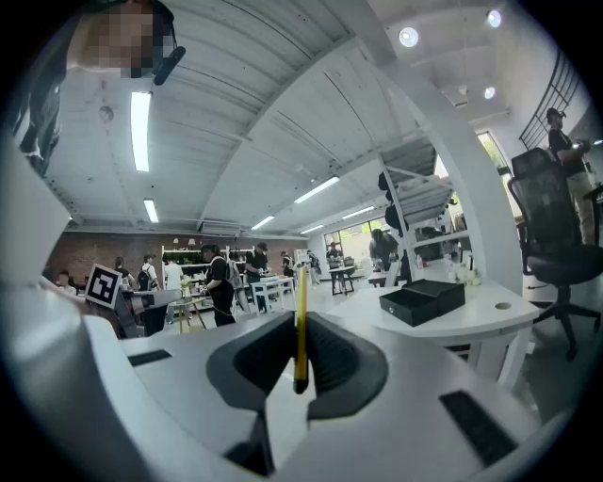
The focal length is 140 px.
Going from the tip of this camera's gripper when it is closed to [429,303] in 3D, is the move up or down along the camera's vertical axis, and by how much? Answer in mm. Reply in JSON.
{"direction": "down", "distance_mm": 153}

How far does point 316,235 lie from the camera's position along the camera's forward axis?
552.8 cm

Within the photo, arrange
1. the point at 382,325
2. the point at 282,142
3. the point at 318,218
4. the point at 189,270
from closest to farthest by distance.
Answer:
the point at 382,325
the point at 282,142
the point at 189,270
the point at 318,218

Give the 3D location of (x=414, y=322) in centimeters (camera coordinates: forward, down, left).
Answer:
(35.5, 26.6, -36.4)

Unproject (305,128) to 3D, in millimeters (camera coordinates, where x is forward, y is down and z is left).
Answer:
(1855, -1764, -38)

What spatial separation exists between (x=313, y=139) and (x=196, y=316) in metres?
4.951

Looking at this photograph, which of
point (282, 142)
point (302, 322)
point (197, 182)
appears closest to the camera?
point (302, 322)

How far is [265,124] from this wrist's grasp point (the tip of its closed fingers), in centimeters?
241.4

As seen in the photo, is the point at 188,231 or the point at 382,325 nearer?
the point at 382,325

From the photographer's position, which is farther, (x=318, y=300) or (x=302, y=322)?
(x=318, y=300)

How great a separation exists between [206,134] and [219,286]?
7.243 ft

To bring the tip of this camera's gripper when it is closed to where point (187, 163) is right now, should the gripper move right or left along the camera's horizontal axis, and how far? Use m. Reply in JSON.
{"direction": "left", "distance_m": 2.061}

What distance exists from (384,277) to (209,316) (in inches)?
159.03

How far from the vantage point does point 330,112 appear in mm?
1601

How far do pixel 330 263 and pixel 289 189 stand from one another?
105.12 inches

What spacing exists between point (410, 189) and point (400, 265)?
0.612m

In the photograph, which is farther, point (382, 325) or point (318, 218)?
point (318, 218)

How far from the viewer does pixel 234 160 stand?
193.6cm

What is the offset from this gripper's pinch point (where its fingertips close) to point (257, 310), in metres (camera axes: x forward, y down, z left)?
(2.875, 1.529, 1.042)

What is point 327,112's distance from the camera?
1.600 m

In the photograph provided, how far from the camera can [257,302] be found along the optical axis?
3.057 meters

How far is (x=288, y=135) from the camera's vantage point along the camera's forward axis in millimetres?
1939

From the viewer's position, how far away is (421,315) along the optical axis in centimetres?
35.5

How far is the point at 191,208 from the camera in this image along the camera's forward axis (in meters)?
3.290

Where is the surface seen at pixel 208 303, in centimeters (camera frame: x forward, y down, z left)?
(360.4, 187.8, 285.9)

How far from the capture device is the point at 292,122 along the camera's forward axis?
67.91 inches

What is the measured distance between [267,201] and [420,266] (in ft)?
12.817
